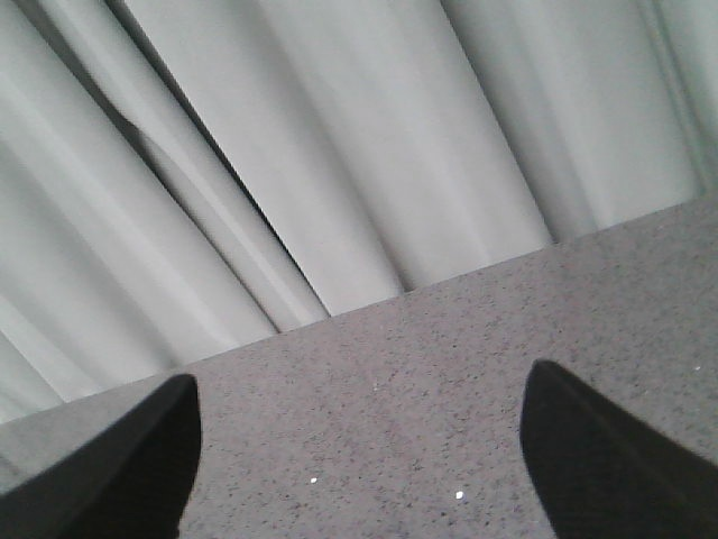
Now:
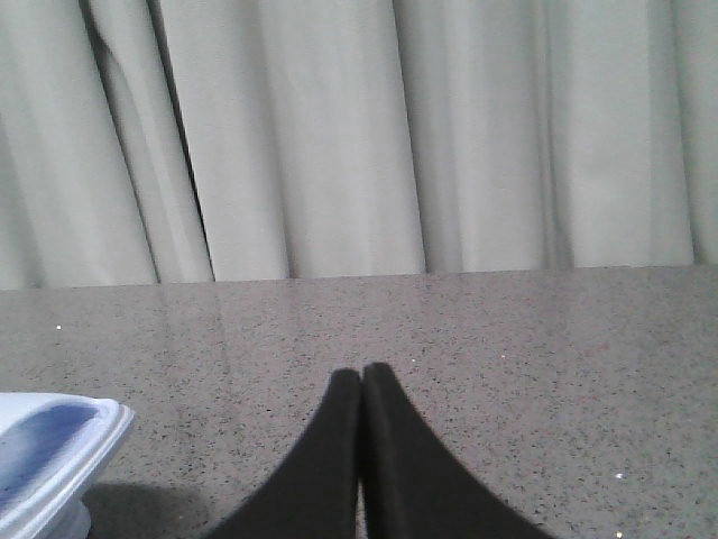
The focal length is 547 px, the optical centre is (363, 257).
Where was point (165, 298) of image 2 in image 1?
[290, 353]
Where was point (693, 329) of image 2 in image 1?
out of view
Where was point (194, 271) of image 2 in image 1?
[307, 312]
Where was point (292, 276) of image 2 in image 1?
[406, 290]
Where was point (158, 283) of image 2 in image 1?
[278, 333]
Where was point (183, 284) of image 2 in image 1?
[301, 328]
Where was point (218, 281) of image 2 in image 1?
[333, 316]
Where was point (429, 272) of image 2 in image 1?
[557, 242]
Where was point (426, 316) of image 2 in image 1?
[578, 316]
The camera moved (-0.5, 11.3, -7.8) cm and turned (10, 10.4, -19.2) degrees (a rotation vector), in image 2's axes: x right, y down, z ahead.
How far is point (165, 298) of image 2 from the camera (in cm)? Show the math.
Match in image 1: (290, 353)
Lens distortion: small
Without the rotation = (290, 353) rotated by (-10, -10.4, 19.2) degrees = (134, 411)
Shift in y = 411 − 298 = 113 px
Pixels from centre = 411 − 257 = 154 px
Depth = (focal length × move down − pixels from centre × move ahead) ÷ shift = (547 × 11.3 − 154 × (-7.8)) ÷ 113 = (6181.1 − (-1201.2)) ÷ 113 = 7382.3 ÷ 113 = 65.3 cm
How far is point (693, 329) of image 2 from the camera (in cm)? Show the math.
Match in image 1: out of view, so can't triangulate
Estimated depth ≈ 46.2 cm
